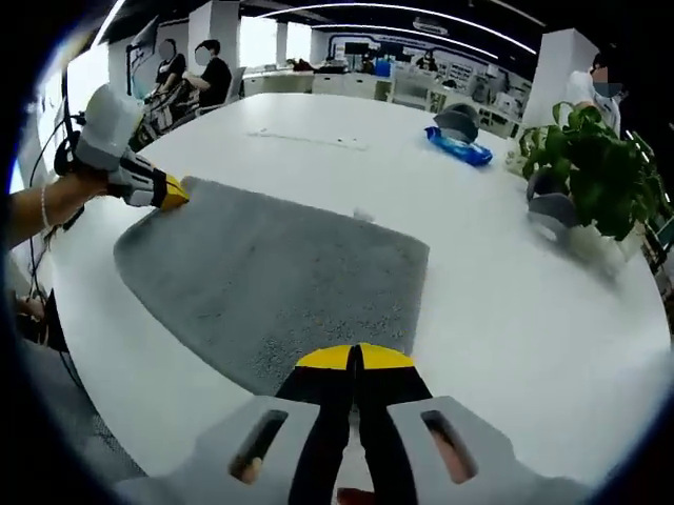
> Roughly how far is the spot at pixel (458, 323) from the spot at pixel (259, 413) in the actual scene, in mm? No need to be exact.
175 millimetres
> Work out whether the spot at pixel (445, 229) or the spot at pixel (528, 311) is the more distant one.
the spot at pixel (445, 229)
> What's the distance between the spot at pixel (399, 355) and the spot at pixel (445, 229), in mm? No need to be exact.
202 millimetres
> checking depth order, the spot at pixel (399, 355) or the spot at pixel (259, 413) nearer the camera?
the spot at pixel (259, 413)
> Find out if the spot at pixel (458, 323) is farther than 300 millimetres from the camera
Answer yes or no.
no
